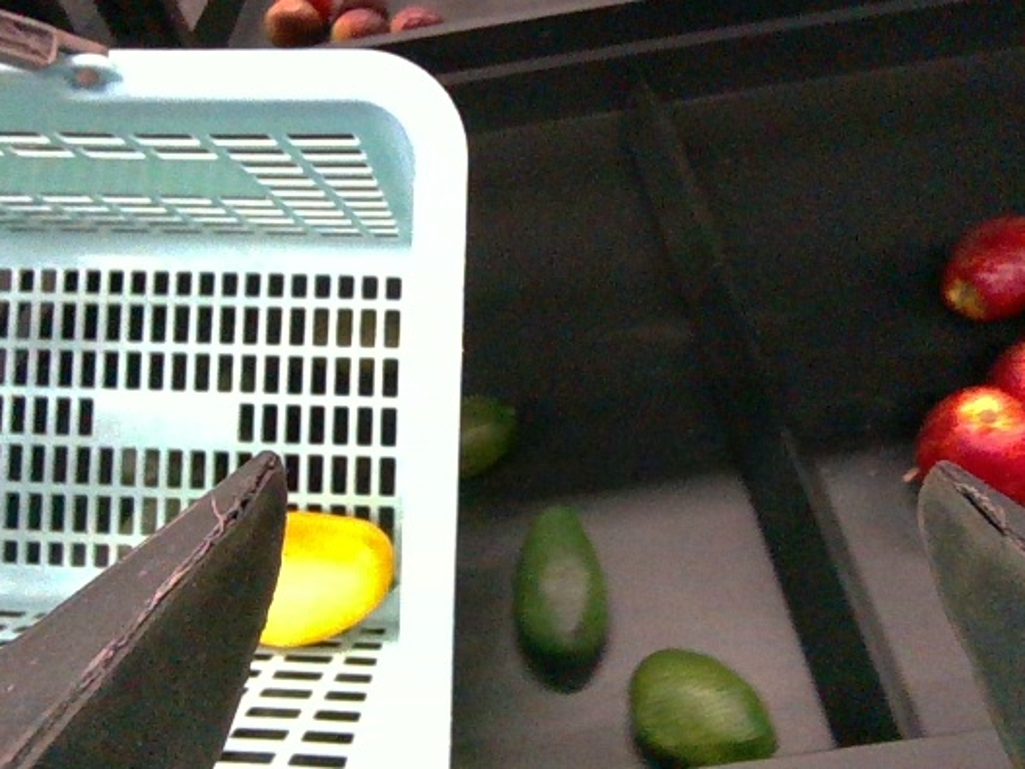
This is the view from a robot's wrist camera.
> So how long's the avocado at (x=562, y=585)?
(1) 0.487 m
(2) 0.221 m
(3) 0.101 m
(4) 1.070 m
3
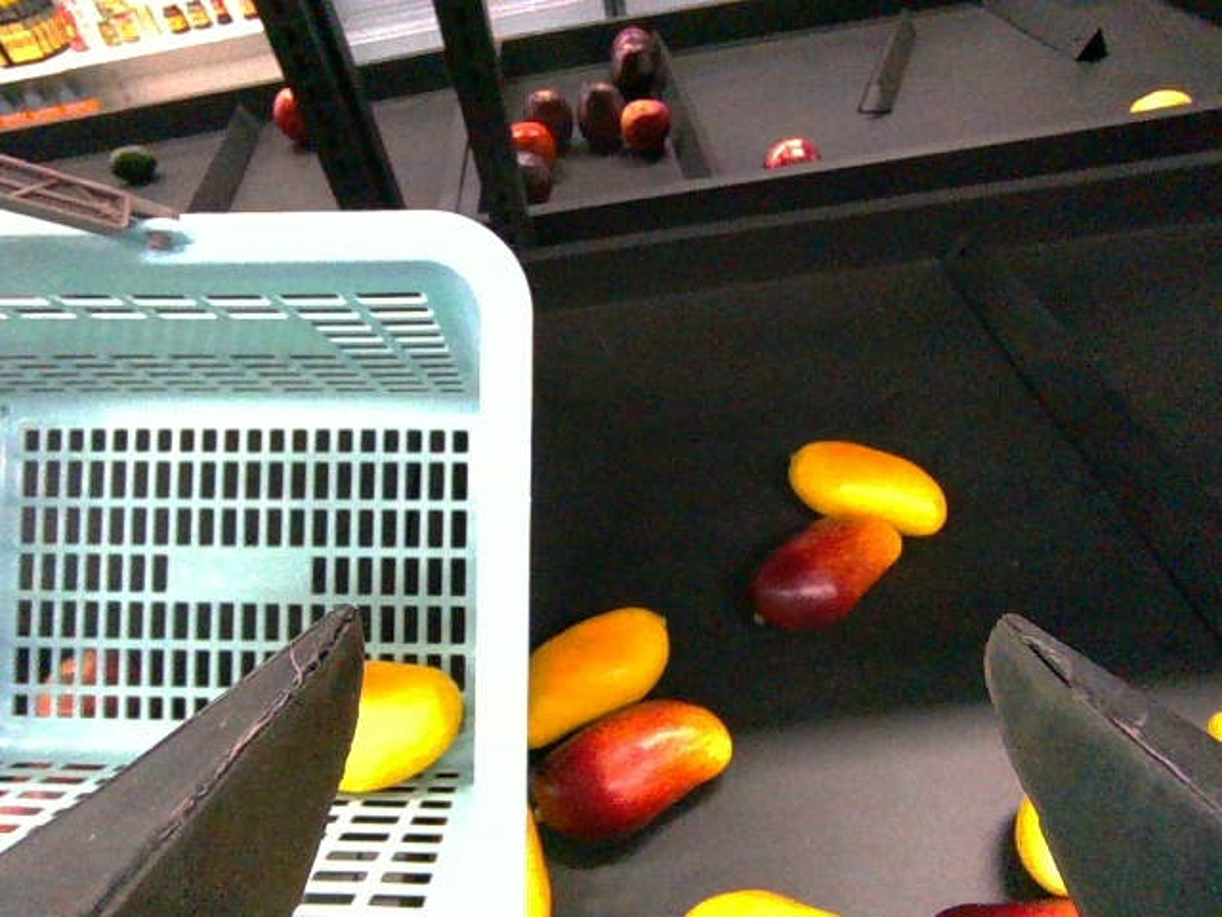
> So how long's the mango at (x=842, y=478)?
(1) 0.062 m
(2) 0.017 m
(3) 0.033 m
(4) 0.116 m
4
